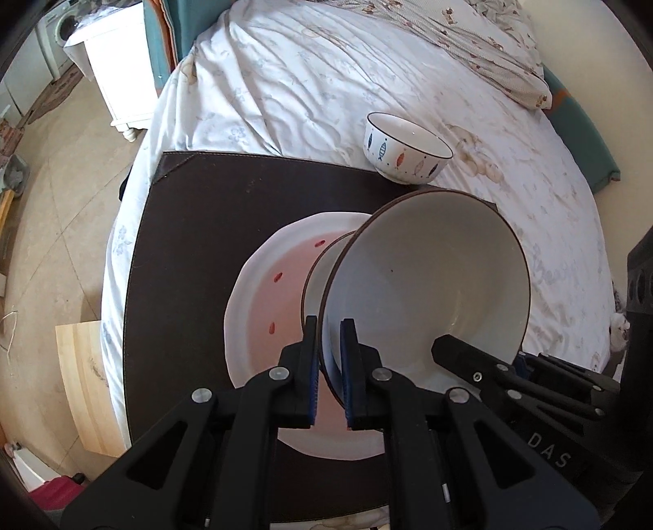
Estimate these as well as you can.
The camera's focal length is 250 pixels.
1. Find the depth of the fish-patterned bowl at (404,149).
23.1cm.
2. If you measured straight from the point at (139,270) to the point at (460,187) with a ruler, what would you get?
42.7cm.
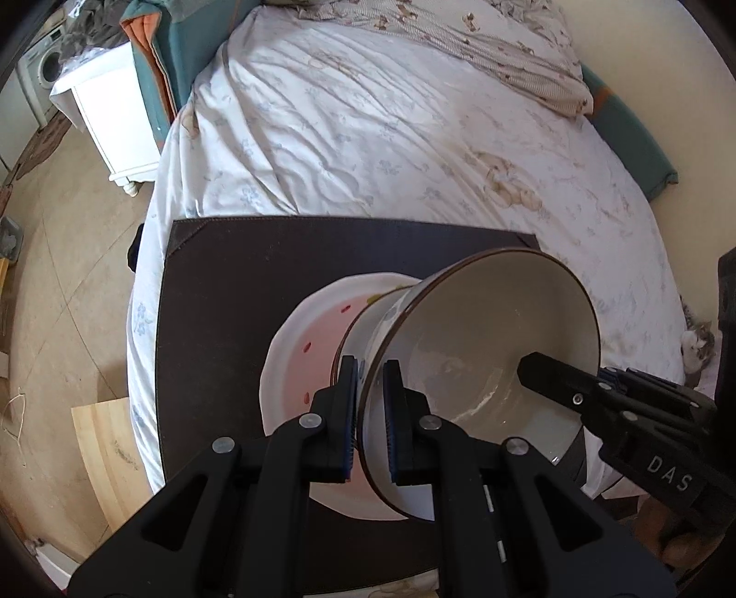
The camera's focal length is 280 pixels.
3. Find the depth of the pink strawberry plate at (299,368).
20.6cm.
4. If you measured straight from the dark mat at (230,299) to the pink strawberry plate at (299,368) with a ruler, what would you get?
9.7cm.
